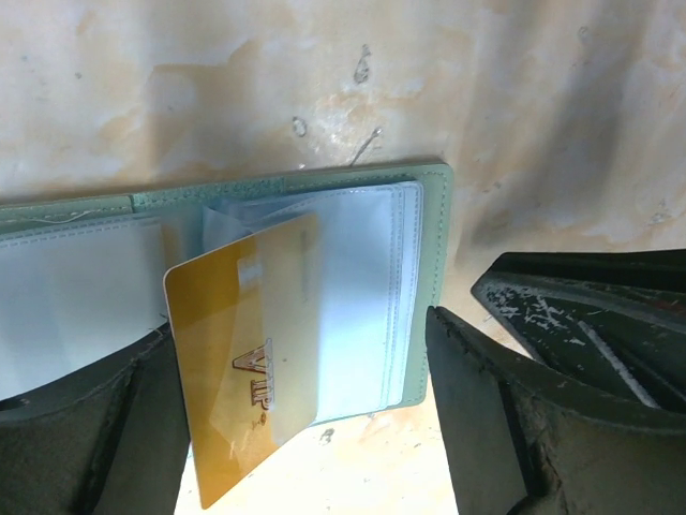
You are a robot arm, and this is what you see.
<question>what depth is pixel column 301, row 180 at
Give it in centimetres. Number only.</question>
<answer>14.4</answer>
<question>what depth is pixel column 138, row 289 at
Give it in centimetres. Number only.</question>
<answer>13.7</answer>
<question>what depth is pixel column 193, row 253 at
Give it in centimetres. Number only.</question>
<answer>14.0</answer>
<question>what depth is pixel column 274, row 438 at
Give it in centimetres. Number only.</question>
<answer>15.5</answer>
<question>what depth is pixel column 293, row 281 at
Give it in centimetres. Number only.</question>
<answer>14.2</answer>
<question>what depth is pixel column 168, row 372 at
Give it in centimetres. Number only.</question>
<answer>10.7</answer>
